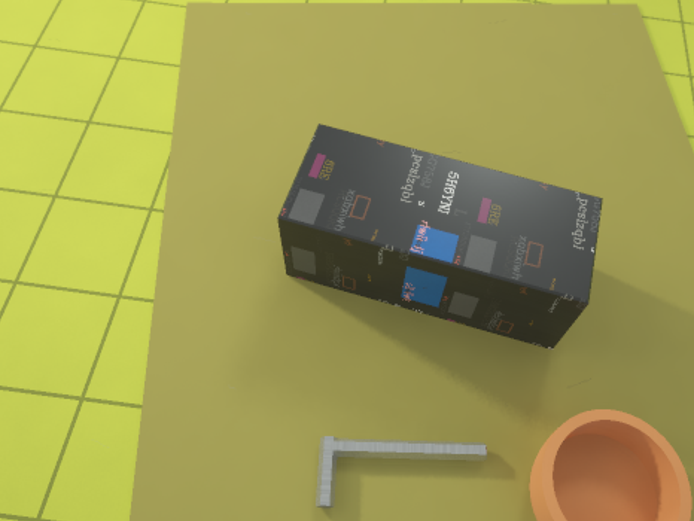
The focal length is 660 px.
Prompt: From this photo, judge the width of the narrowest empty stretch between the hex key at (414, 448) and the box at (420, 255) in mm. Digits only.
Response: 44

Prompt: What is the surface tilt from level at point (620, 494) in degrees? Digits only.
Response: 0

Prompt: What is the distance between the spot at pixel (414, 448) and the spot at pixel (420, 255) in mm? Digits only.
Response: 69

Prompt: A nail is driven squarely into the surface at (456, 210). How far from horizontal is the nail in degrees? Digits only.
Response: 90

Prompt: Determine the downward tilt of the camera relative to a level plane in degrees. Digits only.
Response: 62

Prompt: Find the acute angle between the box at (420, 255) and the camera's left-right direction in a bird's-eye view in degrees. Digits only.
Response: 17

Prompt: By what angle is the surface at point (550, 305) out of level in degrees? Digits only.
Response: 90

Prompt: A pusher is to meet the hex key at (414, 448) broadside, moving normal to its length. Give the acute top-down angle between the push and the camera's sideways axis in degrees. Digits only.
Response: 88

